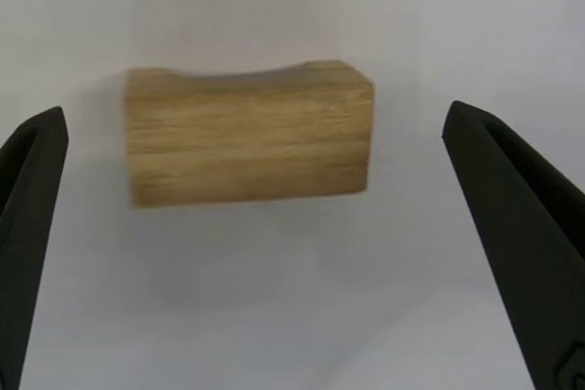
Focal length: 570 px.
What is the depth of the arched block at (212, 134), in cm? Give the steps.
Physical size ≈ 5.6 cm
Edges: (125, 138), (373, 128)
Apparent size = √((373 − 125)² + (138 − 128)²) = 248 px
Depth = focal length × physical size / apparent size = 570 × 5.6 / 248 = 12.9 cm
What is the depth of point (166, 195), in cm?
13.1
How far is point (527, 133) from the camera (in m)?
0.17
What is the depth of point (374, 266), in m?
0.18
